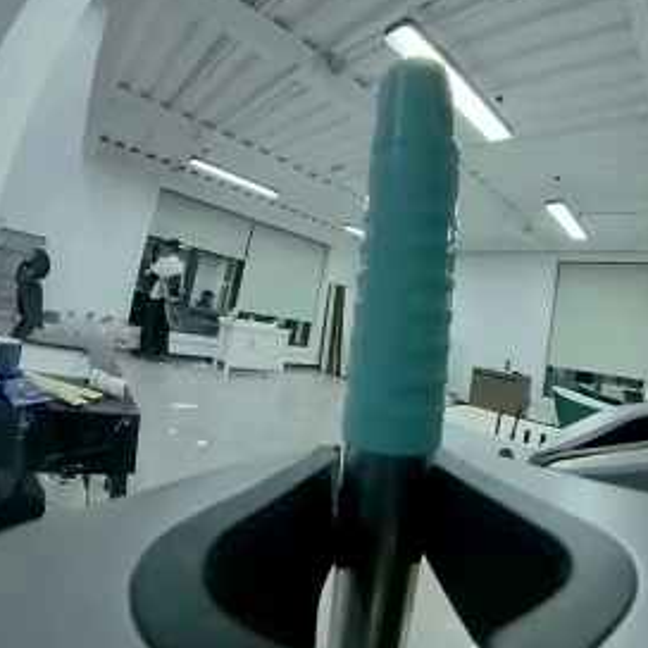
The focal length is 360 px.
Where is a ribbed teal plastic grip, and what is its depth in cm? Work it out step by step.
Location: (399, 370)
Edges: (360, 253), (450, 261)
Size in pixels = sqrt((450 - 360)^2 + (261 - 253)^2) = 90 px
Physical size: about 2.2 cm
Depth = focal length * physical size / size in pixels = 360 * 2.2 / 90 = 8.8 cm
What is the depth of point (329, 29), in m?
2.02
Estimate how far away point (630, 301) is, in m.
4.35
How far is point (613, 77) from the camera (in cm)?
189.4
